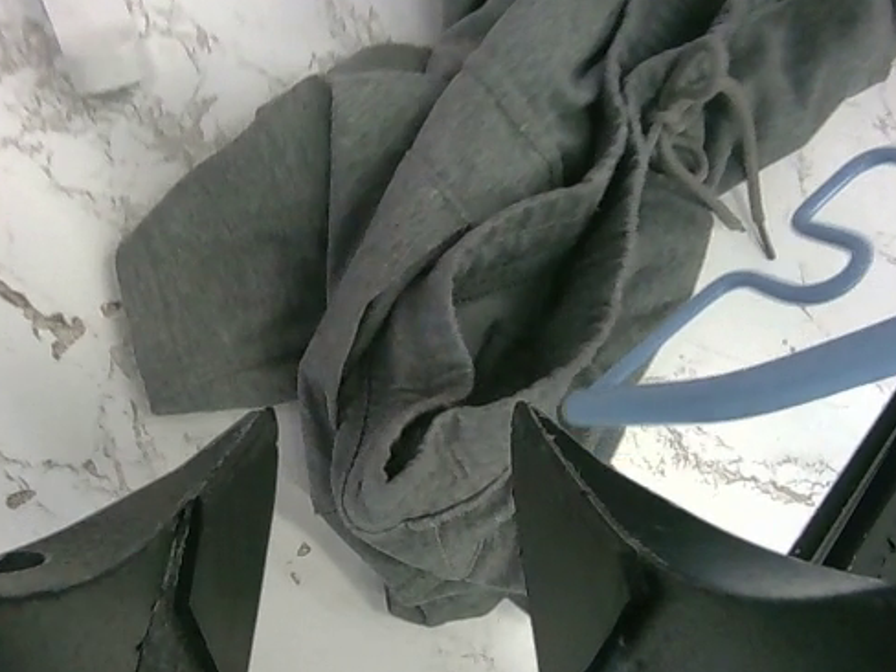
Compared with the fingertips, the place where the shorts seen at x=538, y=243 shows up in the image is higher.
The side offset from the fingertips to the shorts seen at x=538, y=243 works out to 5.2 cm right.
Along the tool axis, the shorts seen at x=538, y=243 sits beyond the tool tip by 11.2 cm.
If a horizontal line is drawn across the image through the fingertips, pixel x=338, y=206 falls above it.
